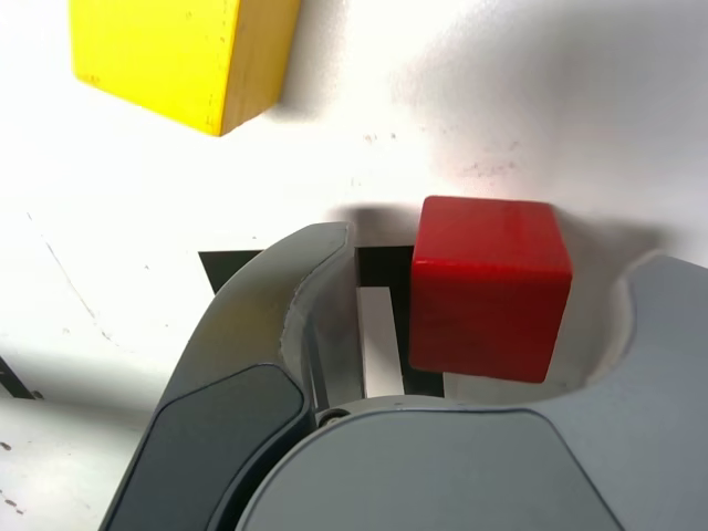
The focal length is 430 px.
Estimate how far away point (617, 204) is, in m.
0.13
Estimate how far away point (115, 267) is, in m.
0.20
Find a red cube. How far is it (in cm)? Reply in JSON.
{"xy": [492, 270], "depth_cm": 10.6}
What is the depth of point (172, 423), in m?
0.07
